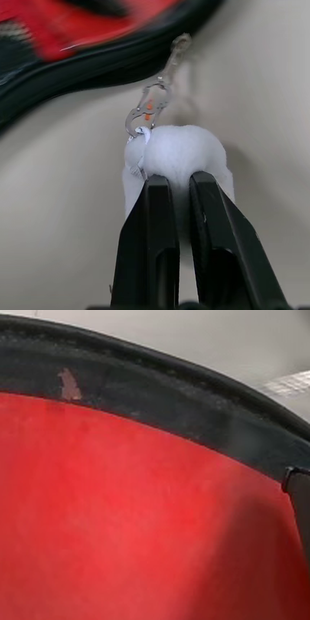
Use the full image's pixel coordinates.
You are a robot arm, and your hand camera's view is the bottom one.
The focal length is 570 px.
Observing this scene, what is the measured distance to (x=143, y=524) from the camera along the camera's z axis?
4.21 inches

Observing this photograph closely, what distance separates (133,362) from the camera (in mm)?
125

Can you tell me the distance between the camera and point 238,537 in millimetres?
110

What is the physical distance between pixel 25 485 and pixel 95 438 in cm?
1.7

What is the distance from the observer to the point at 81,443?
11.3 centimetres

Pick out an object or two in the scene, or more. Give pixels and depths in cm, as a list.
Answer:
- red fabric (85, 522): 10.5 cm

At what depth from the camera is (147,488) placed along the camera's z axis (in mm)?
111

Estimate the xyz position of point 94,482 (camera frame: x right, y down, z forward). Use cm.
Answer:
(-1.2, 0.3, 11.0)

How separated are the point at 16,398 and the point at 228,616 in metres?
0.058

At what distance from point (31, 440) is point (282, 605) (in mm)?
54

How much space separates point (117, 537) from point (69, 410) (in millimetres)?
29

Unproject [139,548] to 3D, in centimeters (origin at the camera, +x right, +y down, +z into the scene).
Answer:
(-0.3, 1.5, 10.4)

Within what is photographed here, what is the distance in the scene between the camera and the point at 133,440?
115mm

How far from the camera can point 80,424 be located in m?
0.115

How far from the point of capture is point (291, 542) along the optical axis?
10.8 cm
